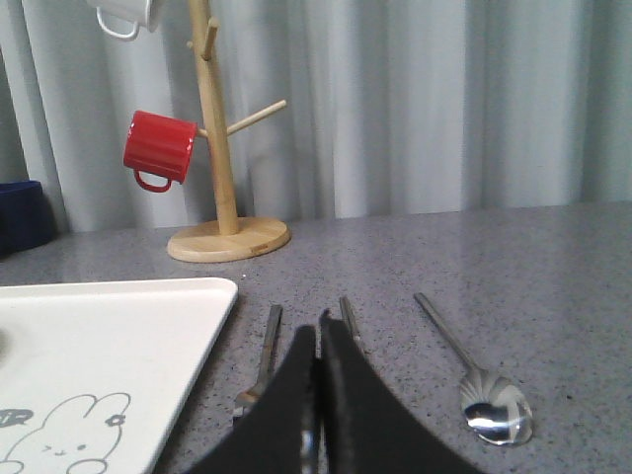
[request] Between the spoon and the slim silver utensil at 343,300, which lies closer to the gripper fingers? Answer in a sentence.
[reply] Between the spoon and the slim silver utensil at 343,300, the end effector is closest to the spoon.
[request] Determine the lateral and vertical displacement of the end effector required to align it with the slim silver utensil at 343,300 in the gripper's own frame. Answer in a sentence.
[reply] The in-plane displacement from the gripper axis to the slim silver utensil at 343,300 amounts to 0.021 meters to the right and 0.139 meters down.
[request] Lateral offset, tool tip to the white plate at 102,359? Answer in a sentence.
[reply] The left/right gap between the gripper fingers and the white plate measures 0.157 meters to the left.
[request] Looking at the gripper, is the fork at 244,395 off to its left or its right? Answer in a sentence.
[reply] The fork at 244,395 lies to the gripper's left.
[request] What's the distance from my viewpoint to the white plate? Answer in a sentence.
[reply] The range from the camera to the white plate is 0.355 meters.
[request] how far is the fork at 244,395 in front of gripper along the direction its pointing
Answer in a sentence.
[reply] The along-axis distance from the fingertips to the fork at 244,395 works out to 0.126 meters.
